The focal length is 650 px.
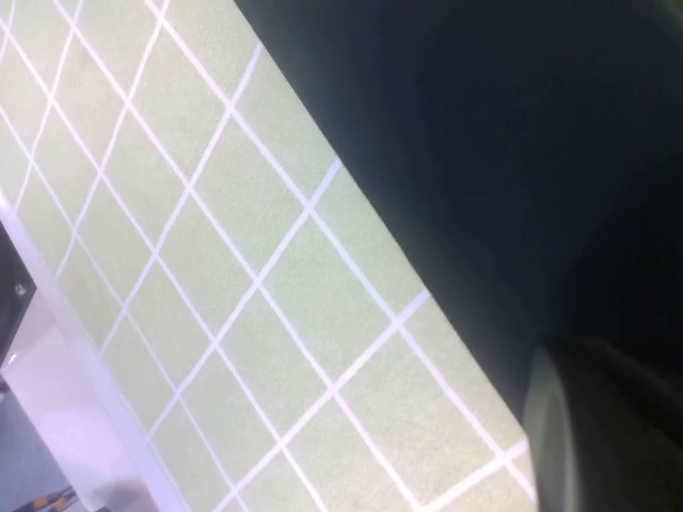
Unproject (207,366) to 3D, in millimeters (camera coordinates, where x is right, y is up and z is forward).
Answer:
(-54, -40, 268)

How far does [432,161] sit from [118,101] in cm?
17.0

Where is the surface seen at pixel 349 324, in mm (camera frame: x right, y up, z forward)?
(3, -18, 212)

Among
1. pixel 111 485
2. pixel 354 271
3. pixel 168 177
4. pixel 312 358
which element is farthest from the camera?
pixel 111 485

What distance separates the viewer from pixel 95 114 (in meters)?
0.284

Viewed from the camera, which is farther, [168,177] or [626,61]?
[168,177]

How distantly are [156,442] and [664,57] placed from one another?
0.264 meters

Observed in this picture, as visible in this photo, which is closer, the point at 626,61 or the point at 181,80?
the point at 626,61

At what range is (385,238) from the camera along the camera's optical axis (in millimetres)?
195

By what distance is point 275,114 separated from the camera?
8.46 inches

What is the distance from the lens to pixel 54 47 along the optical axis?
0.295 m

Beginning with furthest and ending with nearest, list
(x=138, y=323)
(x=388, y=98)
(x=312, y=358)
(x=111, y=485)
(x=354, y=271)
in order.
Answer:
(x=111, y=485), (x=138, y=323), (x=312, y=358), (x=354, y=271), (x=388, y=98)

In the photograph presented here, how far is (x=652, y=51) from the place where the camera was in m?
0.124

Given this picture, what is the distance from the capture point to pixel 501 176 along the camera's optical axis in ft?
0.469

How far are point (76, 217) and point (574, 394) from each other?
0.898 ft

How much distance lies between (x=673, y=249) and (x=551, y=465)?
52 millimetres

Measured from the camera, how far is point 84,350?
334 mm

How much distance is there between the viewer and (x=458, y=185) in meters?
0.150

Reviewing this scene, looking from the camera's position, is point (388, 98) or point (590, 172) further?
point (388, 98)

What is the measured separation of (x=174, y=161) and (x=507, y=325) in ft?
0.517

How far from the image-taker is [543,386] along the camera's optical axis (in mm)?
109

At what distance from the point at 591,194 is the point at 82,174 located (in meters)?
0.241

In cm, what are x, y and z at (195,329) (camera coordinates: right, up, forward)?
(-5.9, -2.5, 26.8)
